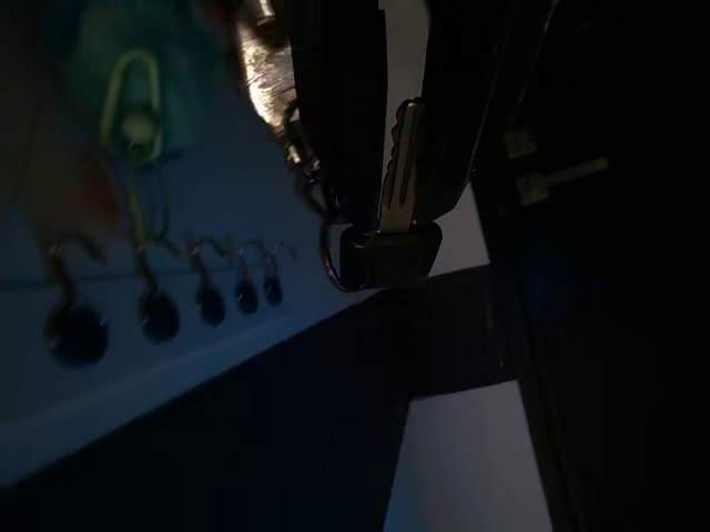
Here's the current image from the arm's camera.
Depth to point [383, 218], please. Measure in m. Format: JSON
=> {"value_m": 0.101}
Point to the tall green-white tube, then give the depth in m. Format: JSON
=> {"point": null, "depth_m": null}
